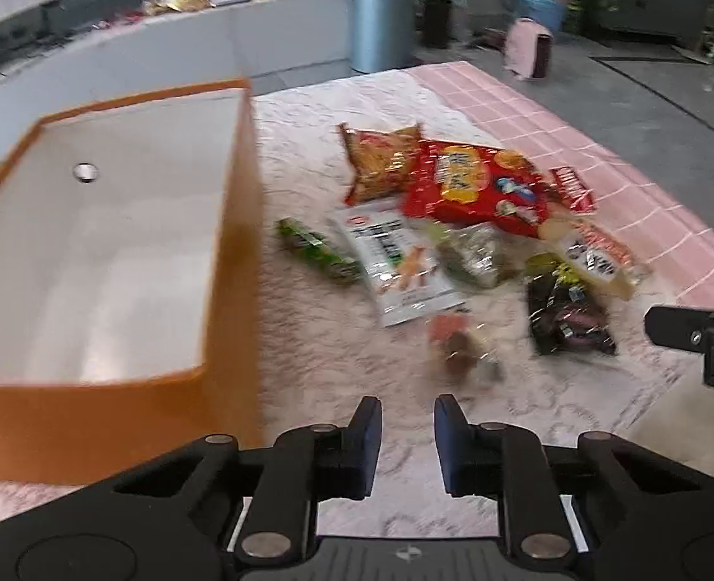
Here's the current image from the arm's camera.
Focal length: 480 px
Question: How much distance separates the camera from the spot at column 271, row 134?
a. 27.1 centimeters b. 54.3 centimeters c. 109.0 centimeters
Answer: b. 54.3 centimeters

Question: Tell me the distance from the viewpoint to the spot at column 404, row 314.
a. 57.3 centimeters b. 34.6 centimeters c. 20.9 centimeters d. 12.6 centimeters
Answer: b. 34.6 centimeters

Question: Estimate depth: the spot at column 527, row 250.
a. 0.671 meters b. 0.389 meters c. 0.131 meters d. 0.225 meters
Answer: b. 0.389 meters

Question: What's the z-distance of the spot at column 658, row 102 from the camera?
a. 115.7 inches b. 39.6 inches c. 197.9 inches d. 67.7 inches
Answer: d. 67.7 inches

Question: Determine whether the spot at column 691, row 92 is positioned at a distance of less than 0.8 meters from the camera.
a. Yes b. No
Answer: b. No

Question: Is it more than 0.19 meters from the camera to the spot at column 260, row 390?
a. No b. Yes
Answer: b. Yes

